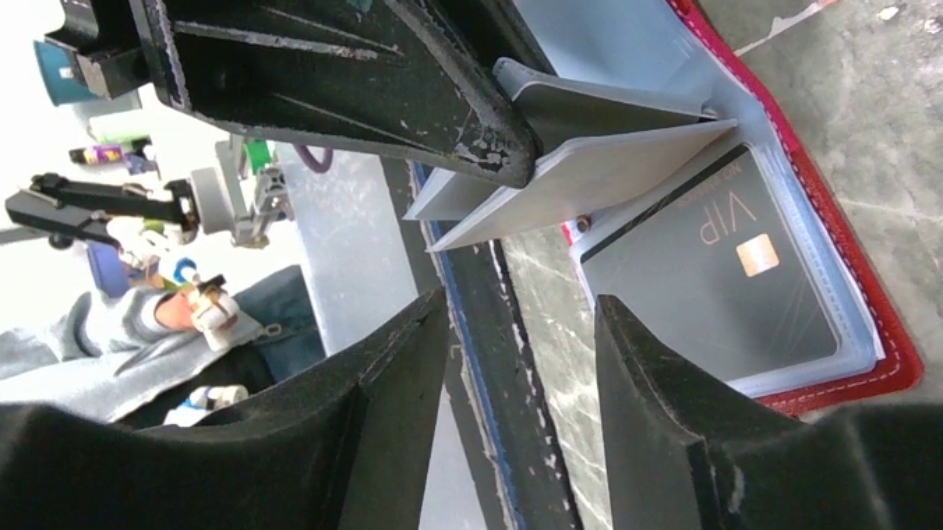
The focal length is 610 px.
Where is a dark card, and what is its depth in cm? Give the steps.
Position in the image: (700, 264)
Endpoints: (661, 199), (743, 376)
Size in pixels = √((743 - 661)² + (376 - 199)²) = 195 px
True size ≈ 5.4 cm
Distance from the camera = focal length × true size / size in pixels = 610 × 5.4 / 195 = 16.9 cm
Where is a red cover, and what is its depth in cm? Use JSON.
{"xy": [897, 371], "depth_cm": 13.1}
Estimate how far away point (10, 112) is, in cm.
220.6
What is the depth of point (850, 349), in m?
0.14
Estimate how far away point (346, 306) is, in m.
0.59
